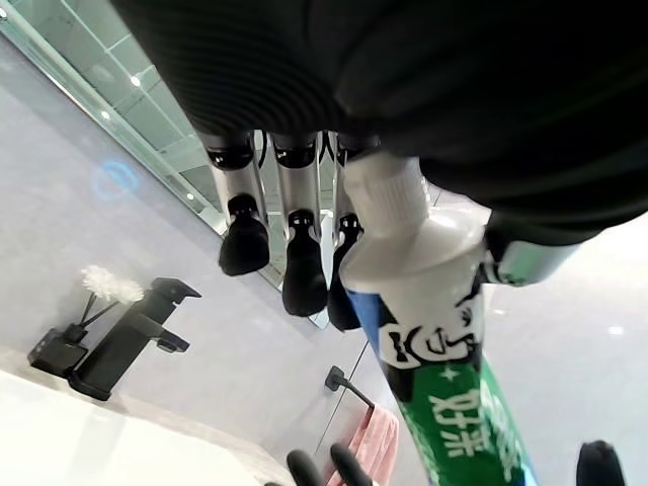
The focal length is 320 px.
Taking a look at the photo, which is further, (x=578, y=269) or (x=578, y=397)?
(x=578, y=269)

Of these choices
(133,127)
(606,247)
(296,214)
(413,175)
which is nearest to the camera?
(413,175)

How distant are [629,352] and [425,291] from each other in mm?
1174

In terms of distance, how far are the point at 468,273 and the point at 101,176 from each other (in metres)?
0.558

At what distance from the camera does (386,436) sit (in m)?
0.940

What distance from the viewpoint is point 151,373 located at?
53.5cm

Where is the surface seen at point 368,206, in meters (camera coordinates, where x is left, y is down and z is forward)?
(-0.009, -0.015, 0.079)

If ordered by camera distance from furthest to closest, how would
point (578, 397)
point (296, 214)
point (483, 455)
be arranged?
point (578, 397), point (296, 214), point (483, 455)

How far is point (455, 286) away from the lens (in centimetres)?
8.4

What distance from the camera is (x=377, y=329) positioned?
0.305 feet

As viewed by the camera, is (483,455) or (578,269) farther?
(578,269)

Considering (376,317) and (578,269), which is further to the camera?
(578,269)

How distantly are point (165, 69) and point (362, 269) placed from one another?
0.063 m

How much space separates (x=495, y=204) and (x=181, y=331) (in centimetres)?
60.4

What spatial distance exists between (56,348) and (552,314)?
1271mm

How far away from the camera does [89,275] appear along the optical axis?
0.453 meters

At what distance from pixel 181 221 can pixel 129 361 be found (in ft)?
0.810

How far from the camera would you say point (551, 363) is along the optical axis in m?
0.965

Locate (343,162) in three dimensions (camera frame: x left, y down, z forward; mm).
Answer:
(-4, -30, 94)

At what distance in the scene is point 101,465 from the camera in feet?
1.198

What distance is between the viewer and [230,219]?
11.7cm

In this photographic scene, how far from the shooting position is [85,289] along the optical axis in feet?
1.491

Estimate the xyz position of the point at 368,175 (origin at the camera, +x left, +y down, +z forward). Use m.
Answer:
(-0.009, -0.021, 0.073)
